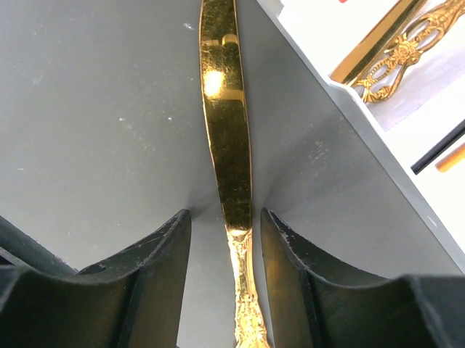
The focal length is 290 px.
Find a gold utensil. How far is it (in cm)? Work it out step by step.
Pixel: (225, 112)
Endpoints: (215, 176), (251, 172)
Size in pixels = √((251 − 215)² + (176 − 172)²) = 36 px
Real size ≈ 1.7 cm
Depth = focal length × real size ÷ size in pixels = 290 × 1.7 ÷ 36 = 13.7 cm
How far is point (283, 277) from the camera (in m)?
0.086
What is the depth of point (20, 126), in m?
0.135
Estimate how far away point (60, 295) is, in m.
0.039
